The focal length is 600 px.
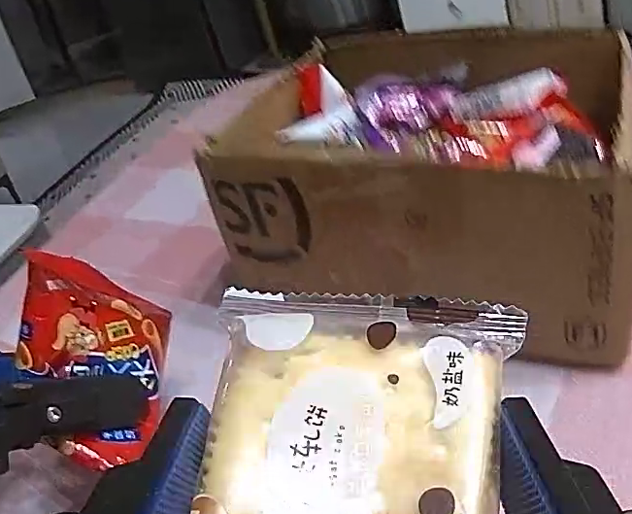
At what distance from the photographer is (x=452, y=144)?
25.0cm

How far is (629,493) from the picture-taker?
7.49 inches

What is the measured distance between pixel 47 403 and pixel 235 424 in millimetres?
92

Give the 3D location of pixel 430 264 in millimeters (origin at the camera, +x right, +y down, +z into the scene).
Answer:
(46, 3, 239)

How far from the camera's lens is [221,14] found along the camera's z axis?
2.179m

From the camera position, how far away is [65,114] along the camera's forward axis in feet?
9.034

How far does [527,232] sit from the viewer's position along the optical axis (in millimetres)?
205

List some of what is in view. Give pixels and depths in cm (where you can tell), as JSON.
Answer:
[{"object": "clear-wrapped cracker pack", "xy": [351, 498]}, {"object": "red snack bag", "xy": [89, 343], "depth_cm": 20.4}, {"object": "cardboard box", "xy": [439, 236], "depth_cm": 22.8}]

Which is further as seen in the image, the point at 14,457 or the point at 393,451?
the point at 14,457

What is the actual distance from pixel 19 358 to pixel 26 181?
2.250 metres

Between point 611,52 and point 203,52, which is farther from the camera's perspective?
point 203,52

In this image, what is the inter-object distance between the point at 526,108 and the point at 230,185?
146 mm

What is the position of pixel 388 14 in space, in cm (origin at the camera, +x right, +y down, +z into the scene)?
(25.2, -86.7, 199.7)

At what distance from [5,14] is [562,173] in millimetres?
3308

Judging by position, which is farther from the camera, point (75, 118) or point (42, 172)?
point (75, 118)

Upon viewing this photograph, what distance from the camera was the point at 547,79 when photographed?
0.293 metres

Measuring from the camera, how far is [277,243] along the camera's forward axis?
0.276m

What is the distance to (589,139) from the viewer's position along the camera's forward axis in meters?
0.220
